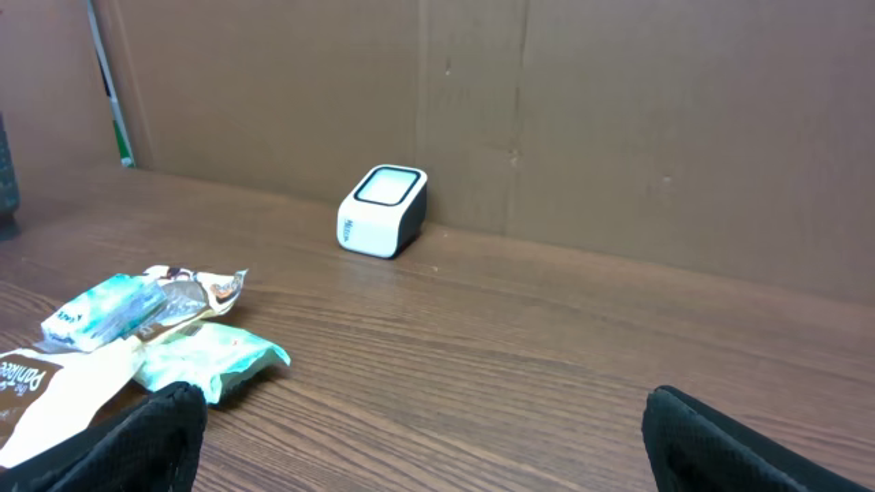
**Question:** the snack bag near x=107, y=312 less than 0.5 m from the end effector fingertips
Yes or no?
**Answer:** Yes.

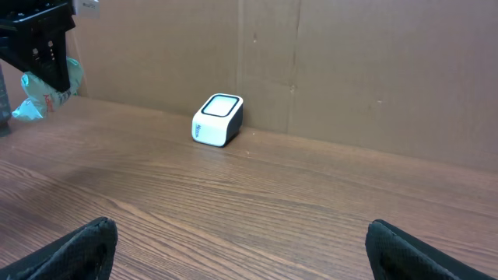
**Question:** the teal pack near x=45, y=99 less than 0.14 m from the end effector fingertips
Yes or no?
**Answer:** No.

